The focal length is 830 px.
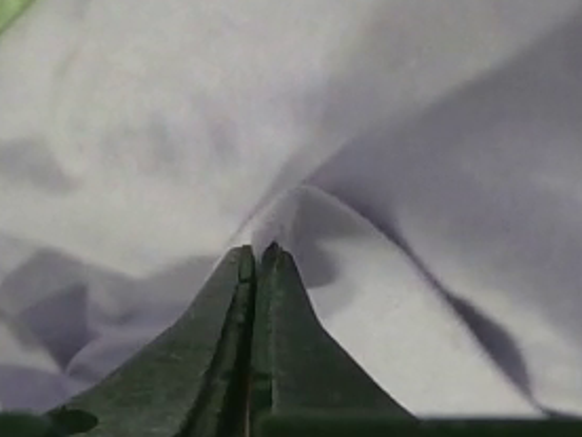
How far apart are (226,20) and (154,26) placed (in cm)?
1.7

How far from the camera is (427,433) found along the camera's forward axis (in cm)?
3.4

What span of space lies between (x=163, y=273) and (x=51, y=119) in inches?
1.84

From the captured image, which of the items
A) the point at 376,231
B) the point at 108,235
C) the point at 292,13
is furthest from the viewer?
the point at 108,235

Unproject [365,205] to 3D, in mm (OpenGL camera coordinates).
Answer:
(15, 3, -169)

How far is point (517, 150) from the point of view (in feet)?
0.493

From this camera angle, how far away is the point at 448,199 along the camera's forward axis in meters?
0.161

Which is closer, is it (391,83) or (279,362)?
(279,362)

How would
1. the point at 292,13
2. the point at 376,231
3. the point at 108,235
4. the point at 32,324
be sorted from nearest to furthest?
1. the point at 292,13
2. the point at 376,231
3. the point at 108,235
4. the point at 32,324

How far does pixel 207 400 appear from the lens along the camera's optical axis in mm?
84

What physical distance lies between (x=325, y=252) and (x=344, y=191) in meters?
0.015

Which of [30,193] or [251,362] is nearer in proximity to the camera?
[251,362]

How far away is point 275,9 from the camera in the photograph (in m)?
0.149

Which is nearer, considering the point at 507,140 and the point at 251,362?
the point at 251,362

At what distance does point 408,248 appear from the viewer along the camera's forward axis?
170 mm

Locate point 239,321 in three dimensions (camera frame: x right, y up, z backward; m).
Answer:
(-0.007, -0.013, -0.110)

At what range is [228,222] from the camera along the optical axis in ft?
0.610

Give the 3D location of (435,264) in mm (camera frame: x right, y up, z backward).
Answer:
(29, -9, -169)

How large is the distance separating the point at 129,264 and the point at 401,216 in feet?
0.257

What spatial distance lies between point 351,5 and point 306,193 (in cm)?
4.3

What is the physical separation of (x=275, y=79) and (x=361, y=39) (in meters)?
0.020

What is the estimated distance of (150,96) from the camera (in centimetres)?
17.3

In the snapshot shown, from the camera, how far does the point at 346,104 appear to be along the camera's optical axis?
156 mm
